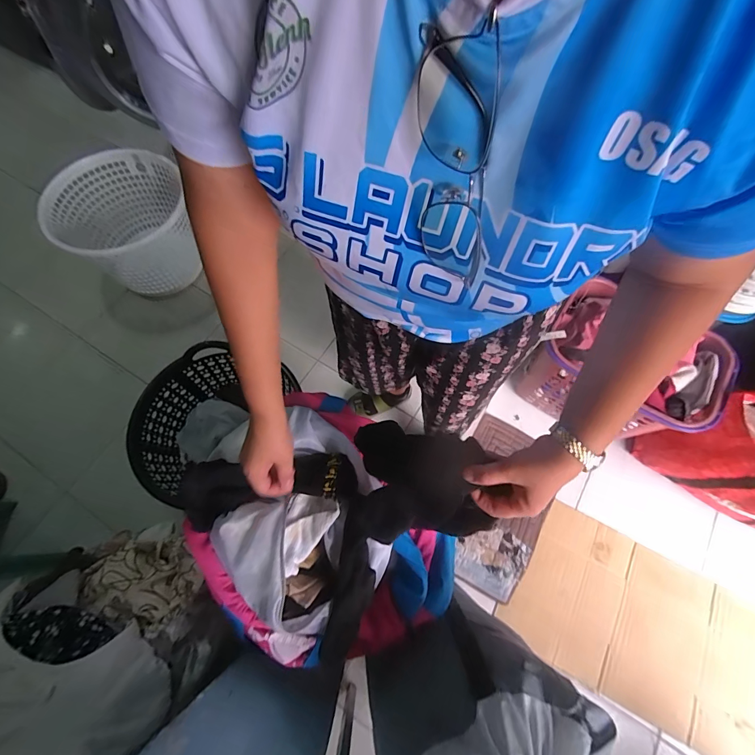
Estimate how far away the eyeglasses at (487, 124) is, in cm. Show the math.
Endpoints: (471, 32), (466, 288)
Real span ≈ 14.5 cm
Apparent span = √((471 − 466)² + (288 − 32)²) = 256 px
Focal length ≈ 380 px
Depth = focal length × real span ÷ apparent span = 380 × 14.5 ÷ 256 = 21.5 cm
